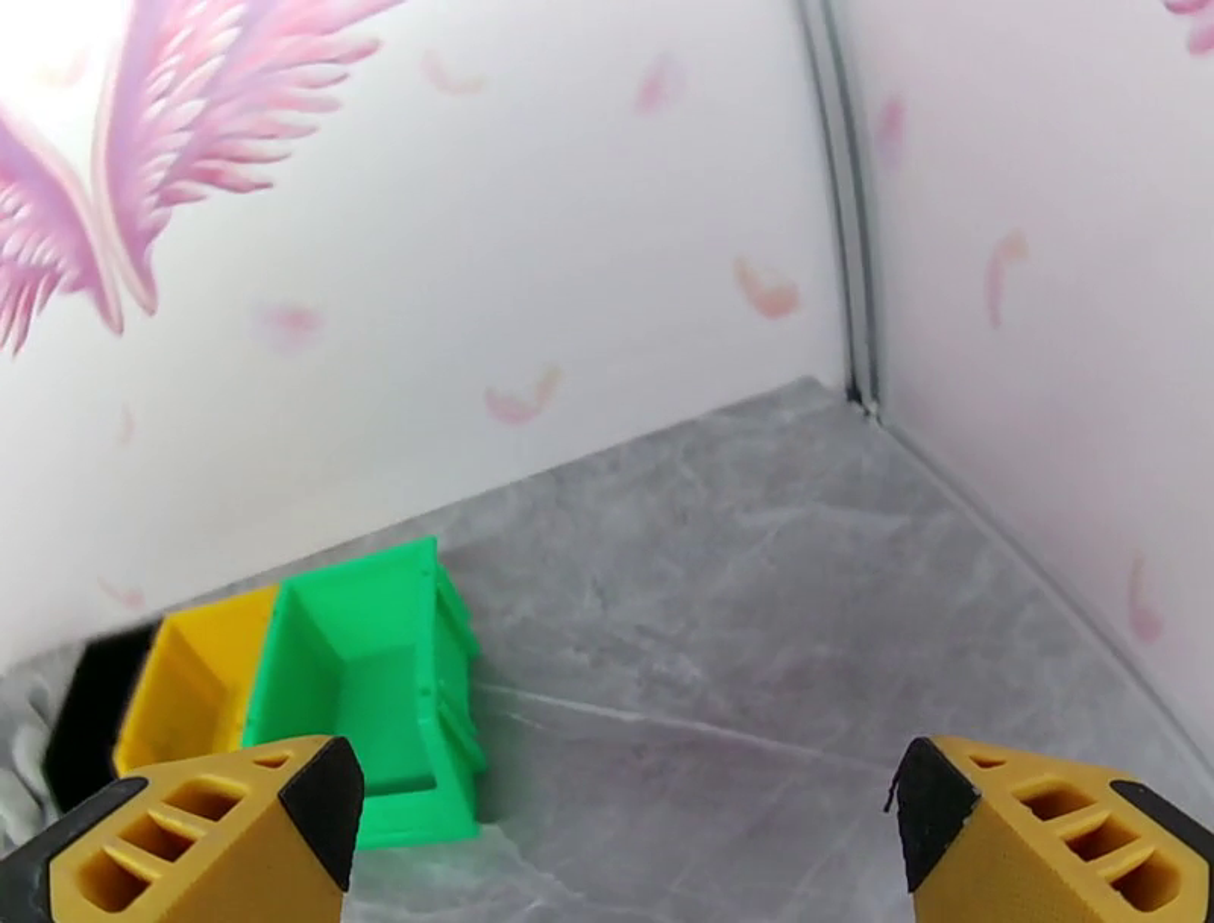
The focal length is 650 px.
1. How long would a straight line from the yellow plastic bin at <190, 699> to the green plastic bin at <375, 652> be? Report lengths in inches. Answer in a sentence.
That's roughly 6.2in.
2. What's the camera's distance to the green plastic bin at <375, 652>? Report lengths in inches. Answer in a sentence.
The depth is 16.2in.
